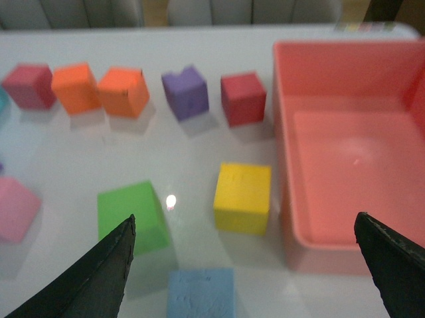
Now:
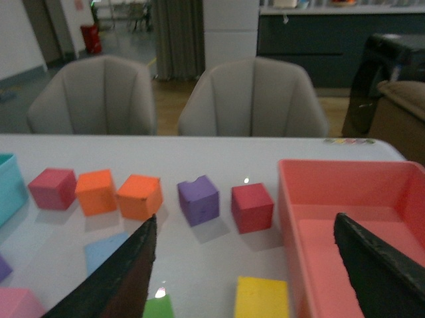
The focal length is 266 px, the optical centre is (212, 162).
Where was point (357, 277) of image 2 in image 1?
on the gripper
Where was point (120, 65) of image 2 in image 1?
out of view
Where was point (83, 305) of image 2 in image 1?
on the gripper
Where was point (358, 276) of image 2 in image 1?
on the gripper
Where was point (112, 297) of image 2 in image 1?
on the gripper
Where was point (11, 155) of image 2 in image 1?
out of view
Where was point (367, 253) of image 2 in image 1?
on the gripper
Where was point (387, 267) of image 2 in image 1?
on the gripper
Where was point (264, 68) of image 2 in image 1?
out of view
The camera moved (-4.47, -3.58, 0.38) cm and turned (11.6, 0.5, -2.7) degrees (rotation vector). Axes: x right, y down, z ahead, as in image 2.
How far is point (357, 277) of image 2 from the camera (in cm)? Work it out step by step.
Match in image 1: it moves with the camera, so can't triangulate
Depth by eye ~ 8.5 cm
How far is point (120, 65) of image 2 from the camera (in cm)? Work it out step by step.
Match in image 1: out of view, so can't triangulate
Depth by eye ~ 93.0 cm
